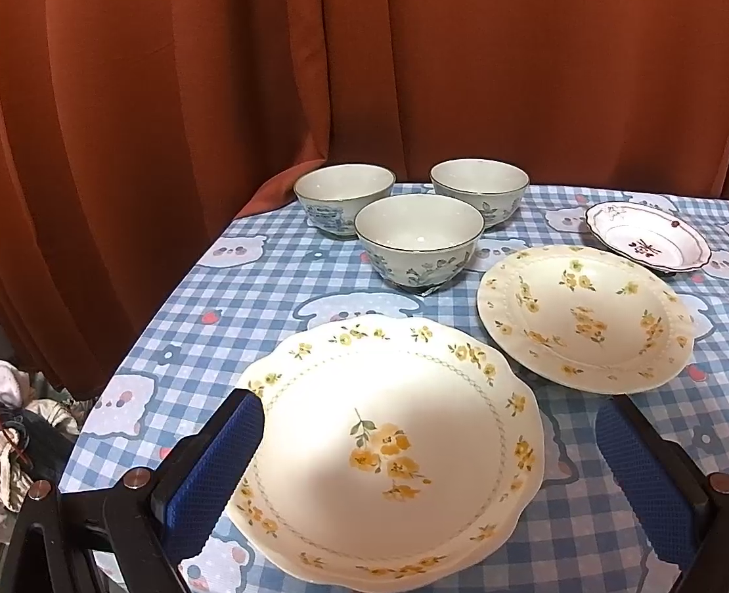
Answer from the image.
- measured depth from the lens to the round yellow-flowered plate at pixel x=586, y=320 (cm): 33.8
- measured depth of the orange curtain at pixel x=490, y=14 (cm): 44.0
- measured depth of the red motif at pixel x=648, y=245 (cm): 43.1
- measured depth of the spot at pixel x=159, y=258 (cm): 70.3
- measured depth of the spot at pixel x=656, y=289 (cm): 32.0
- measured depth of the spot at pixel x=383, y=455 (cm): 25.8
